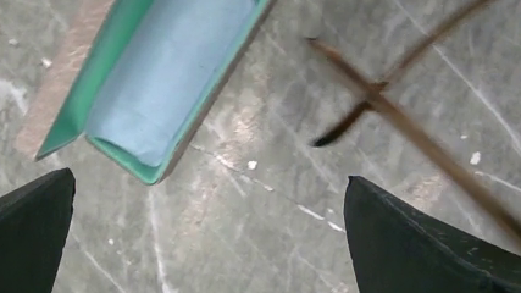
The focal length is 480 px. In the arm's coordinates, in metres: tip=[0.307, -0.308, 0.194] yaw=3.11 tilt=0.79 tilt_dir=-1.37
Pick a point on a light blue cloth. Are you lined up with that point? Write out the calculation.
Light blue cloth: pixel (188, 33)
Where the gripper would land if lowered straight down: (280, 122)
Gap right in the image ≈ -0.062 m
Gap up in the image ≈ 0.059 m
Image right, in the arm's axes = (cos(yaw), sin(yaw)) = (cos(3.11), sin(3.11)) = (-1.000, 0.032)
Image up, in the arm's axes = (-sin(yaw), cos(yaw)) = (-0.032, -1.000)
Move = gap right × image right + gap up × image up = -0.062 × (-1.000, 0.032) + 0.059 × (-0.032, -1.000) = (0.060, -0.061) m
Target = tip + move = (0.307, -0.308) + (0.060, -0.061) = (0.367, -0.369) m
Distance to move = √(0.060² + (-0.061)²) = 0.086 m
Lined up (within 0.02 m)? 0.086 ≥ 0.02, so no
